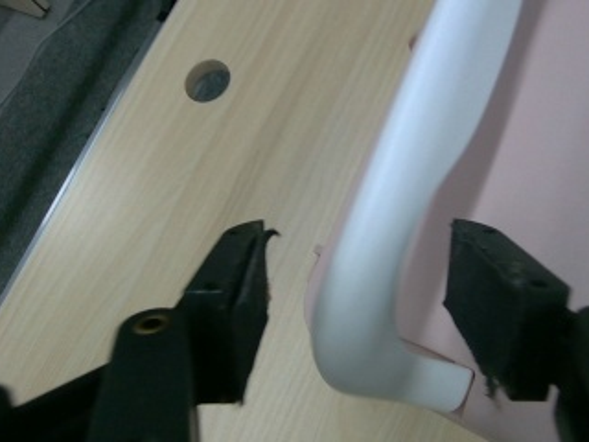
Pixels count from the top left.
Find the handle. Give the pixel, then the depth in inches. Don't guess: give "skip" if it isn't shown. (398, 221), 4 inches
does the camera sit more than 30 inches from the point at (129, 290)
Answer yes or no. No.
